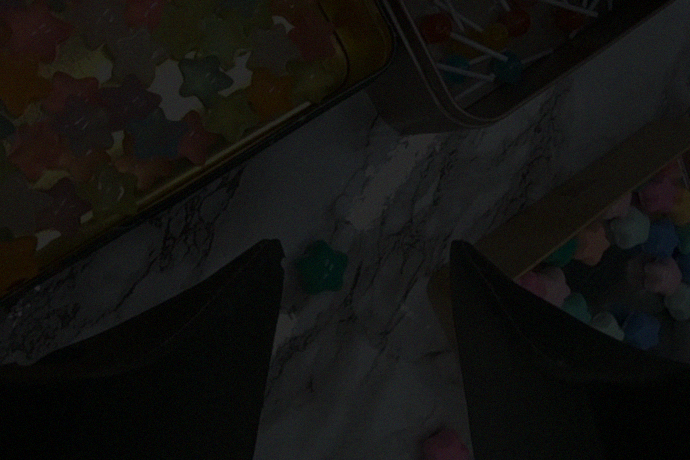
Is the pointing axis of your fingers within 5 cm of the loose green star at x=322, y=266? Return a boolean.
False
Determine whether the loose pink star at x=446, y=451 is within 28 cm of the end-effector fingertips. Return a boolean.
True
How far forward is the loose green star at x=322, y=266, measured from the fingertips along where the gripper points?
4.1 cm
